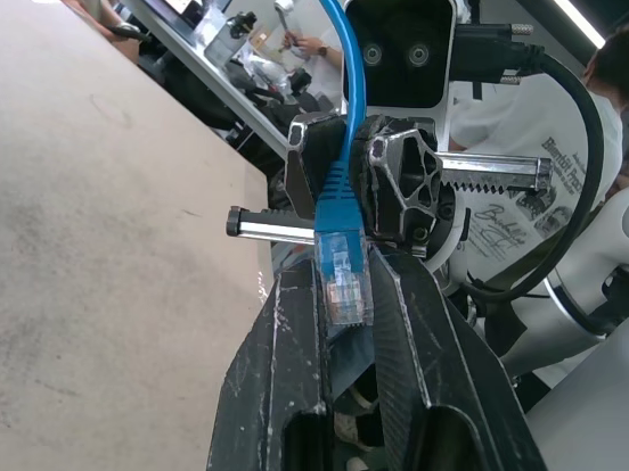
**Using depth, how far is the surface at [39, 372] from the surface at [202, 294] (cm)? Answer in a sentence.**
The straight-line distance between the surface at [39, 372] and the surface at [202, 294] is 16 centimeters.

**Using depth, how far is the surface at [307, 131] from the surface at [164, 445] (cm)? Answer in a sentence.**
The straight-line distance between the surface at [307, 131] and the surface at [164, 445] is 20 centimeters.

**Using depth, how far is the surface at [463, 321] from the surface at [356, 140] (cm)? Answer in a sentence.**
The straight-line distance between the surface at [463, 321] and the surface at [356, 140] is 6 centimeters.

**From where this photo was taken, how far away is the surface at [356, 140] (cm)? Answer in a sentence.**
The surface at [356, 140] has a depth from the camera of 11 centimeters.

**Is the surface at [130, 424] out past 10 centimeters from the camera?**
yep

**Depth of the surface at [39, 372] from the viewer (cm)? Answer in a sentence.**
From where the picture was taken, the surface at [39, 372] is about 21 centimeters away.

